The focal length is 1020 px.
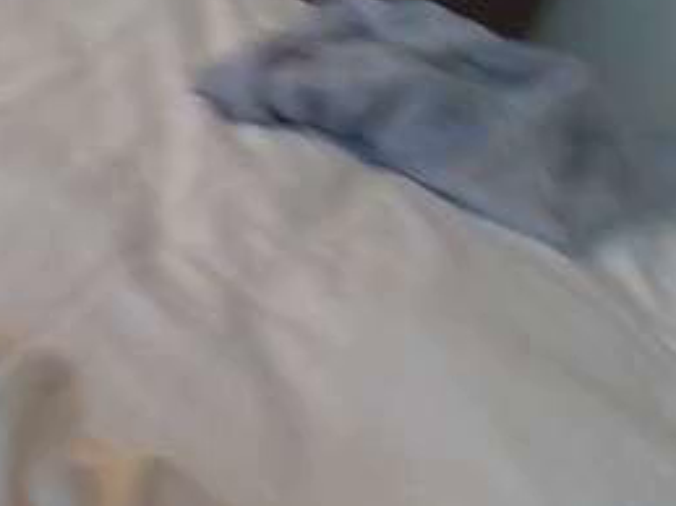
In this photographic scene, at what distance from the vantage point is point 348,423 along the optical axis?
0.567m

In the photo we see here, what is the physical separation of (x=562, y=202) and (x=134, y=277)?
0.522 m

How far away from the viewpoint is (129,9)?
3.891 feet

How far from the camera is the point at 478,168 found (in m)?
0.990

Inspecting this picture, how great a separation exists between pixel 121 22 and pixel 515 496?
766mm

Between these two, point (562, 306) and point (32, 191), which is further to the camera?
point (562, 306)

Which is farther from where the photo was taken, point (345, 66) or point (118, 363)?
point (345, 66)

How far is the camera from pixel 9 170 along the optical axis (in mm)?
658

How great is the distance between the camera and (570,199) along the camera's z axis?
1.016 metres

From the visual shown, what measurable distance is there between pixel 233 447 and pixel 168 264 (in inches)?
6.48

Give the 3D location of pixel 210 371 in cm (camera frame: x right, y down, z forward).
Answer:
(-7.0, 6.5, 55.7)

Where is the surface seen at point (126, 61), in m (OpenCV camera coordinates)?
(-0.210, -0.191, 1.013)

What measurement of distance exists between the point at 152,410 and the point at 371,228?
35.0 cm

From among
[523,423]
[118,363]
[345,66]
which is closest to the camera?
[118,363]

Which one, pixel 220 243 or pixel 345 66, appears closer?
pixel 220 243

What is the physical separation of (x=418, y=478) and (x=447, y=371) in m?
0.114

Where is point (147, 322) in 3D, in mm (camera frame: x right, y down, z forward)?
(-106, 39, 565)

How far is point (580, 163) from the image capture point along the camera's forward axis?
3.581ft

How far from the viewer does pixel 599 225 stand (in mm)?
1022

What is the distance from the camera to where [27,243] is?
0.584m

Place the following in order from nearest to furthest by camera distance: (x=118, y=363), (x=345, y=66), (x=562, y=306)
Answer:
(x=118, y=363)
(x=562, y=306)
(x=345, y=66)

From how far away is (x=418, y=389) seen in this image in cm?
61.8

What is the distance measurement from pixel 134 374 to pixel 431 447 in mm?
169
